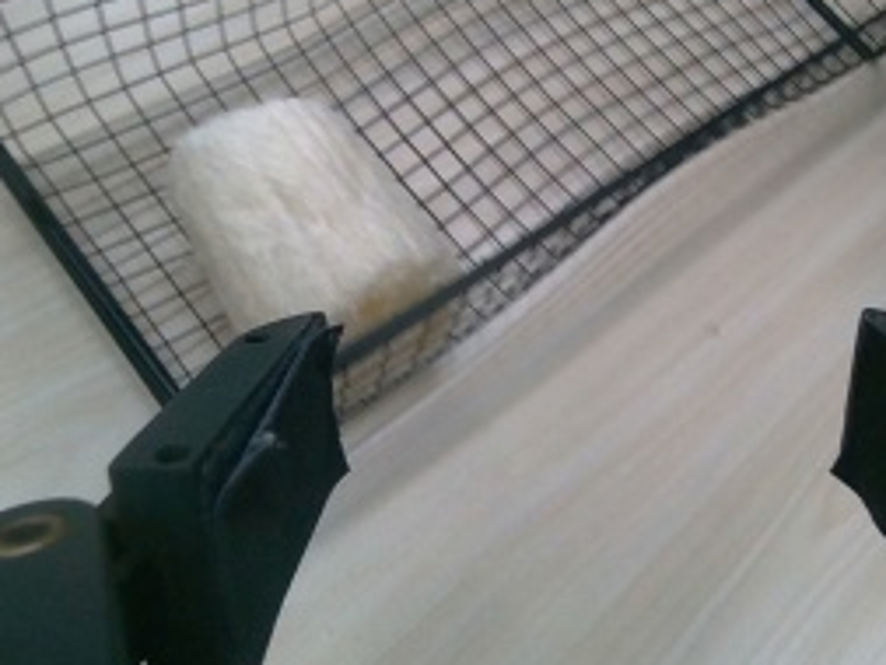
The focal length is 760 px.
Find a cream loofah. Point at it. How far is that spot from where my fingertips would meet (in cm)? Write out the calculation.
Where the fingertips would meet: pixel (583, 362), depth: about 11.4 cm
Cream loofah: pixel (313, 236), depth: about 19.8 cm
Forward = object depth - fingertip depth = 19.8 - 11.4 = 8.4 cm
Right of the fingertips: about -6.3 cm
Down from the fingertips: about -2.7 cm
Distance = sqrt(forward^2 + right^2 + down^2) = sqrt(8.4^2 + (-6.3)^2 + (-2.7)^2) = 10.8 cm
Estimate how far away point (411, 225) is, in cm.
20.6
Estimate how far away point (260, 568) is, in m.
0.076
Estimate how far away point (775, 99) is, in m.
0.352
